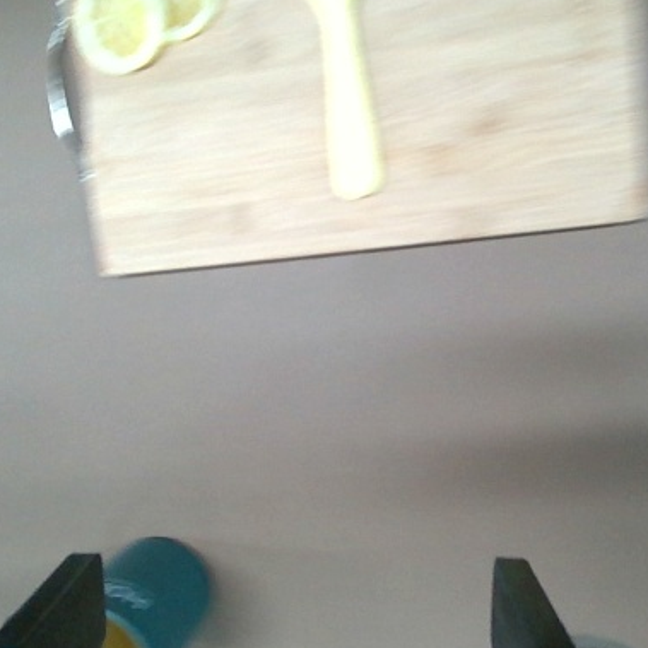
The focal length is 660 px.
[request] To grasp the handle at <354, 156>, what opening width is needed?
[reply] 2.5 centimetres.
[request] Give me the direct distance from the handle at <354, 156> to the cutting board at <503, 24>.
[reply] 10.9 centimetres.
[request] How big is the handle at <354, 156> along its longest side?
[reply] 11.0 centimetres.
